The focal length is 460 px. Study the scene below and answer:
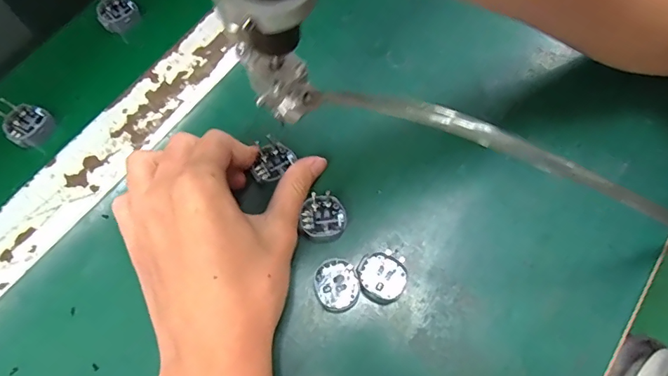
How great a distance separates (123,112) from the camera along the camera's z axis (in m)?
0.313

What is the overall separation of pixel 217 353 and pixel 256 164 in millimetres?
121

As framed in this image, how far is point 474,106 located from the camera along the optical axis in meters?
0.318

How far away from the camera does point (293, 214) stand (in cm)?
26.1

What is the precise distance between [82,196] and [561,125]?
31.3 centimetres

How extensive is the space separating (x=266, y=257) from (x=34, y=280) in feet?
0.473

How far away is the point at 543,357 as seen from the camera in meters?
0.255

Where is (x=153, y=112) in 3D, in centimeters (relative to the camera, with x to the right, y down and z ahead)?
(-12.4, -5.2, 31.2)

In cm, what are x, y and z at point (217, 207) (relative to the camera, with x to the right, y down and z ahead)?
(-5.6, 0.9, 22.1)

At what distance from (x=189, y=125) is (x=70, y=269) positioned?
0.371 feet

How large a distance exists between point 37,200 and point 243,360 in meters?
0.182

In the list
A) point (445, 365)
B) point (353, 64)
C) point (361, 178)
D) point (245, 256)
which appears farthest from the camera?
point (353, 64)

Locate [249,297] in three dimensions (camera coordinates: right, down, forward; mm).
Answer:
(-40, 52, 219)

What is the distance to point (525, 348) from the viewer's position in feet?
0.841

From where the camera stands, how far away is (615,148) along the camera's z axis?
0.298 metres

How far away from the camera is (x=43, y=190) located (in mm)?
292

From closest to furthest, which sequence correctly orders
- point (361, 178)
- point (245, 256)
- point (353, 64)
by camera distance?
point (245, 256) → point (361, 178) → point (353, 64)

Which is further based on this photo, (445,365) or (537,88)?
(537,88)

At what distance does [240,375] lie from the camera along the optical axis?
205 mm

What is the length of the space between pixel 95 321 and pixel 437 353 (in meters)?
0.193

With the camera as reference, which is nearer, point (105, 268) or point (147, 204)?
point (147, 204)

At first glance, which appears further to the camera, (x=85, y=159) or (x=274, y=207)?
(x=85, y=159)

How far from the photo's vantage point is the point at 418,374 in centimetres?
25.1
